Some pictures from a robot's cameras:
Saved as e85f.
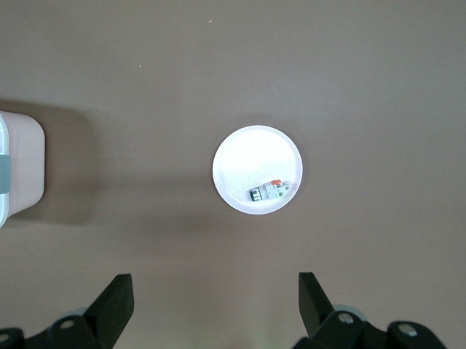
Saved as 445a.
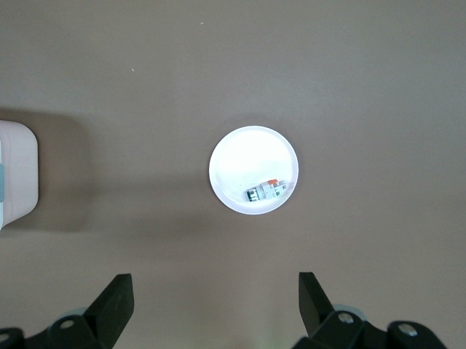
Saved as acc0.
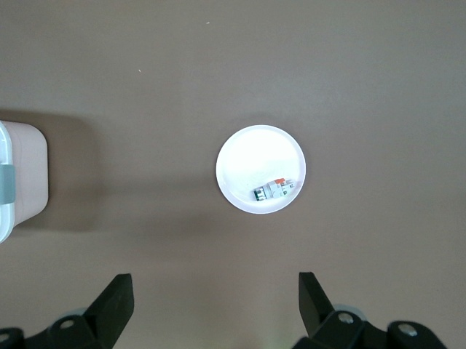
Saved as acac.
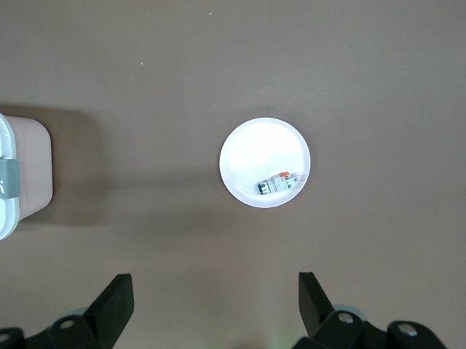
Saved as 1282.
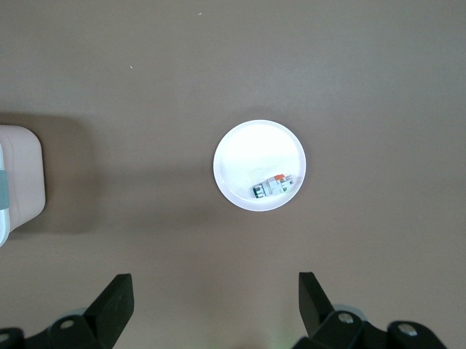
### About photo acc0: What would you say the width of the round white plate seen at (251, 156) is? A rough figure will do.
187 mm

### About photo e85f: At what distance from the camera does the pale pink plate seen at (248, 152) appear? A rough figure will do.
585 mm

